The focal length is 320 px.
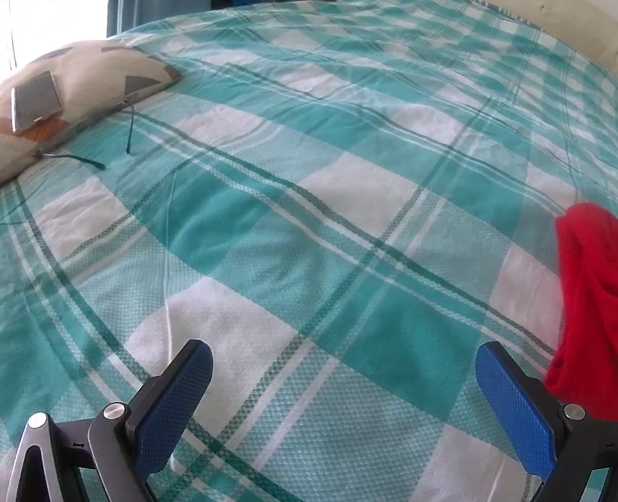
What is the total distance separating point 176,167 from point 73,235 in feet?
0.340

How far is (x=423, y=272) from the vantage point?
202 mm

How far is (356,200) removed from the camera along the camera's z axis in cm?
23.8

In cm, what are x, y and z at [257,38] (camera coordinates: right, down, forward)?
(-11.0, -40.5, 50.9)

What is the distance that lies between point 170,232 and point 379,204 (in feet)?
0.511

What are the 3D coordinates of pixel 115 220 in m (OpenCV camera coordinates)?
(-0.149, -0.023, 0.210)

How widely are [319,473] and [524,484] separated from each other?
0.116 metres

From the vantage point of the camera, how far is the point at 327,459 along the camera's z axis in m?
0.125

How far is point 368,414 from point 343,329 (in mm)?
49

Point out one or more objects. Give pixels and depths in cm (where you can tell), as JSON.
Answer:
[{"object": "teal checked bedspread", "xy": [325, 230], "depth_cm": 21.9}, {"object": "patterned cushion", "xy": [84, 85]}, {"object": "cream headboard", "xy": [542, 14]}, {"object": "phone", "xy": [35, 98]}]

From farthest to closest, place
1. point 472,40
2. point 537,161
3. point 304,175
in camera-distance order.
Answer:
1. point 472,40
2. point 537,161
3. point 304,175

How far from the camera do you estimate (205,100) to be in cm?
33.5

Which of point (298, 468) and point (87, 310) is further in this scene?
point (87, 310)

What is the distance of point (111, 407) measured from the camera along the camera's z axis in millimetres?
67

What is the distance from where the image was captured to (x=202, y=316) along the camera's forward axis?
168 mm

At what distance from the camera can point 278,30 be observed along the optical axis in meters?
0.540

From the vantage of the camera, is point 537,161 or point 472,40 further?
point 472,40

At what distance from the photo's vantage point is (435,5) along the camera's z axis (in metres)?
0.939
